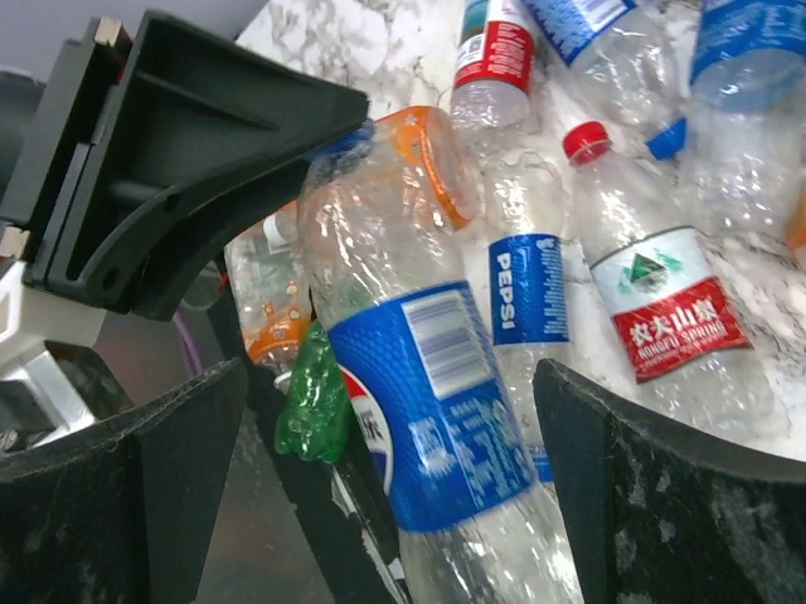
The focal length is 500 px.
### Would a gripper nudging the blue-labelled bottle located at (524, 208) straight to the image's closest side edge push it left or right?
right

### If the right side of the image is trimmed away right up to the gripper, is the blue-labelled bottle located at (524, 208) removed?
yes

